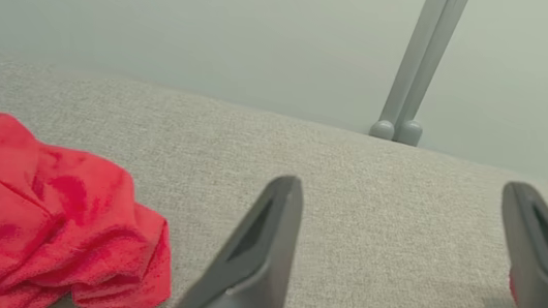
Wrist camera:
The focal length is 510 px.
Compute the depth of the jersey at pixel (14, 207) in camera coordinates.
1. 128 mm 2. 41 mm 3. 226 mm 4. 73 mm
3
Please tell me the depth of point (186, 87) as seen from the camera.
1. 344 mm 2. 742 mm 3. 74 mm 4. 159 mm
2
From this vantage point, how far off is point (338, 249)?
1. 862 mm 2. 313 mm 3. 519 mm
2
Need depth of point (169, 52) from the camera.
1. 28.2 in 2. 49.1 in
1
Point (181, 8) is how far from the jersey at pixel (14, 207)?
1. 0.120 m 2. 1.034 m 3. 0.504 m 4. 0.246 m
3
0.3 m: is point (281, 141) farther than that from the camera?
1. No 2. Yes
2
